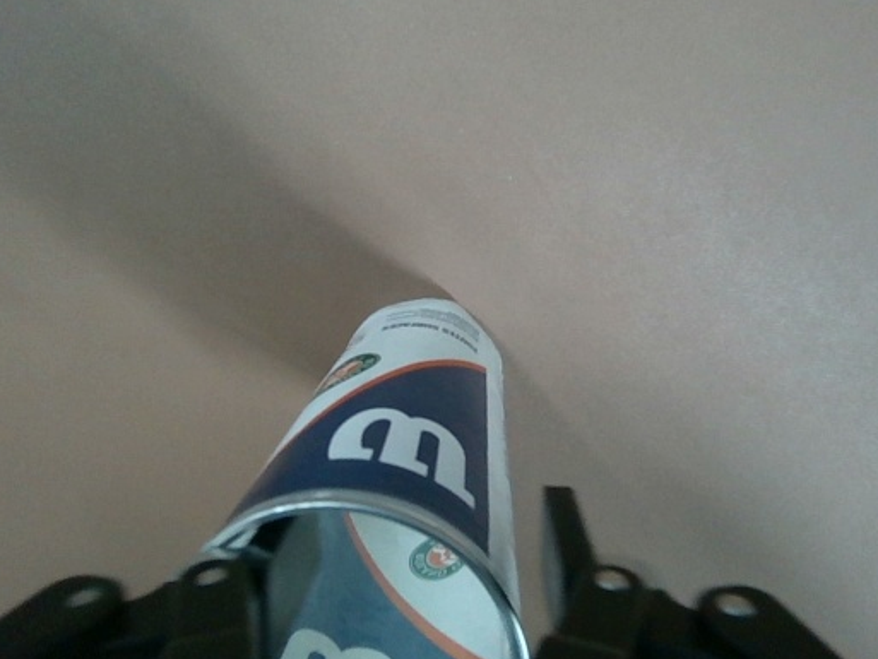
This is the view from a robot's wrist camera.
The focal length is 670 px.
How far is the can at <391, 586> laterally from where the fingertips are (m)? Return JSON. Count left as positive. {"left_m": 0.010}
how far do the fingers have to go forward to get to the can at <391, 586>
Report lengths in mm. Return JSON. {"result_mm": 7}
